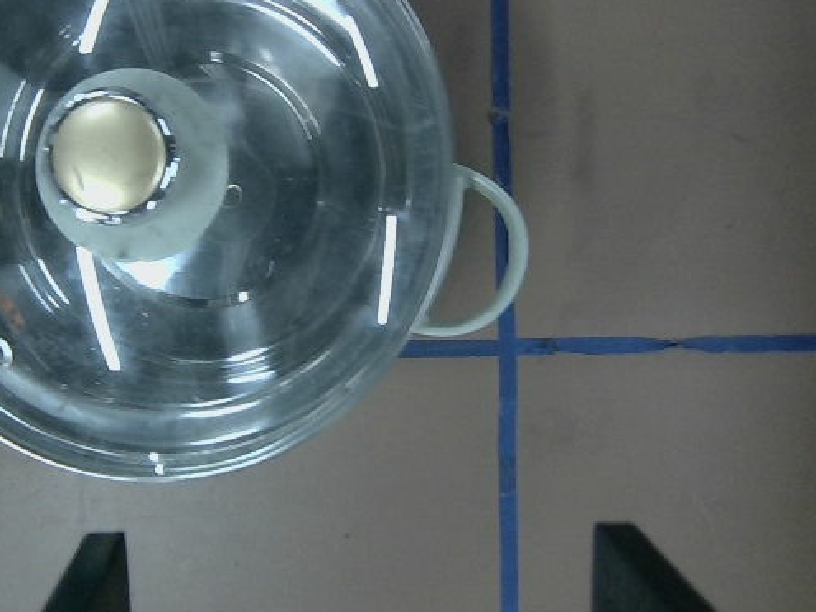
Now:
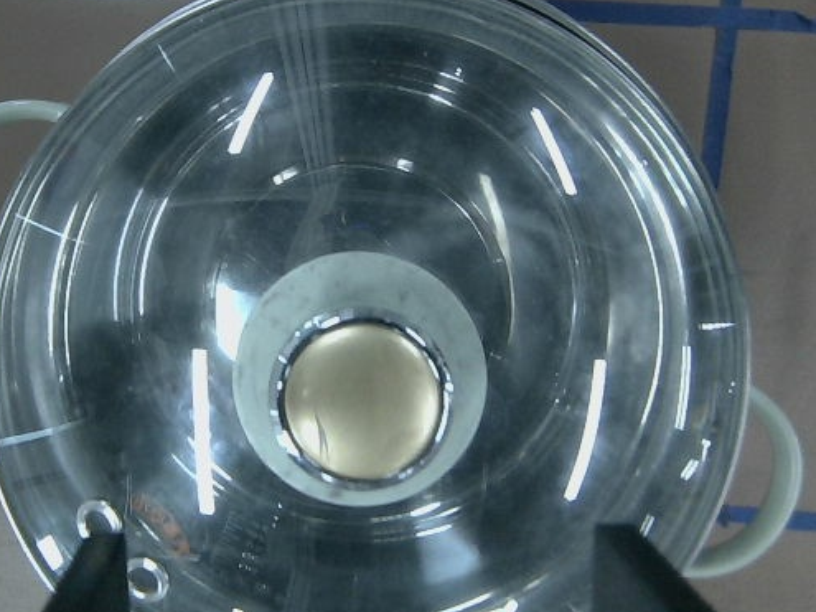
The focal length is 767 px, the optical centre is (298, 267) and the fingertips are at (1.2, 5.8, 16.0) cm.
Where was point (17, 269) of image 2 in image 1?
out of view
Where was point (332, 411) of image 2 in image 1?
[85, 159]
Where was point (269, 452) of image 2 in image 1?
[52, 204]
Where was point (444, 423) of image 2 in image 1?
[172, 171]
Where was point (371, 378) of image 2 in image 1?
[113, 135]
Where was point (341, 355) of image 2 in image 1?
[92, 118]
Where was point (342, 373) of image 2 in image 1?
[92, 132]
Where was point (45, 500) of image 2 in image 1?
out of view
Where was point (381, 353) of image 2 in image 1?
[121, 117]
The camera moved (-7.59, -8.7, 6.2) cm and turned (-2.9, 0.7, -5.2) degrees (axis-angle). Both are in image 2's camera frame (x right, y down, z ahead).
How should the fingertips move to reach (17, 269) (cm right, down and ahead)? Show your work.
Same point in image 1: out of view, so can't triangulate
Depth ~ 25.0 cm
Right of the camera = (x - centre x) * depth / focal length = (17 - 298) * 25.0 / 767 = -9.2 cm
Down from the camera = (y - centre y) * depth / focal length = (269 - 267) * 25.0 / 767 = 0.1 cm
Offset = (right, down, depth) - fingertips = (-9.2, 0.1, 25.0) - (1.2, 5.8, 16.0) = (-10.4, -5.7, 9.0) cm
Would closing now pinch that exact spot? no
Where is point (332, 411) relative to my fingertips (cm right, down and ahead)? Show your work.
Same point in image 1: (85, 159)
Lens distortion: small
With the camera's turn undone = (85, 159) rotated by (2.9, -0.7, 5.2) degrees = (85, 99)
Disparity in y = 99 - 411 = -312 px
Pixels from centre = 99 - 267 = -168 px
Depth = (focal length * move down - pixels from centre * move ahead) / disparity = (767 * (-8.7) - (-168) * 6.2) / (-312) = (-6672.9 - (-1041.6)) / (-312) = -5631.3 / (-312) = 18.0 cm
Right of the camera = (x - centre x) * depth / focal length = (332 - 298) * 18.0 / 767 = 0.8 cm
Down from the camera = (y - centre y) * depth / focal length = (411 - 267) * 18.0 / 767 = 3.4 cm
Offset = (right, down, depth) - fingertips = (0.8, 3.4, 18.0) - (1.2, 5.8, 16.0) = (-0.4, -2.4, 2.0) cm
Would closing now pinch that exact spot? no
